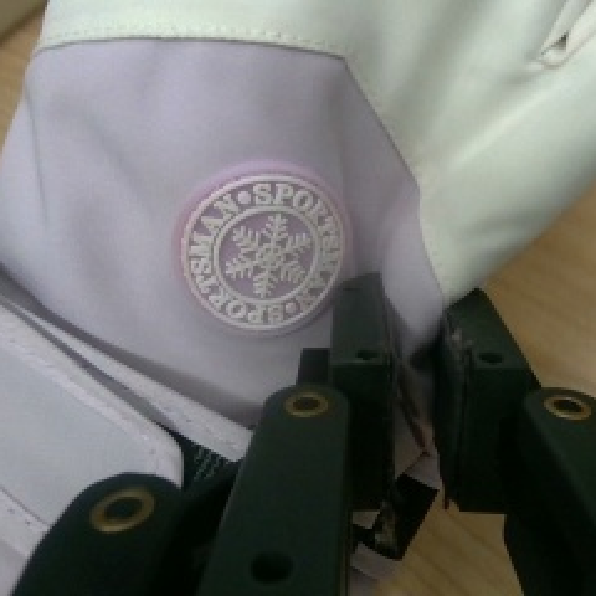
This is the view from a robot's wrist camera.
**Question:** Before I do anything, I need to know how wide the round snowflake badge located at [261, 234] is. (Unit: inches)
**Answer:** ~1.1 inches

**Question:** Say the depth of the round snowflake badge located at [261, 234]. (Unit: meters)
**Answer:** ~0.089 meters

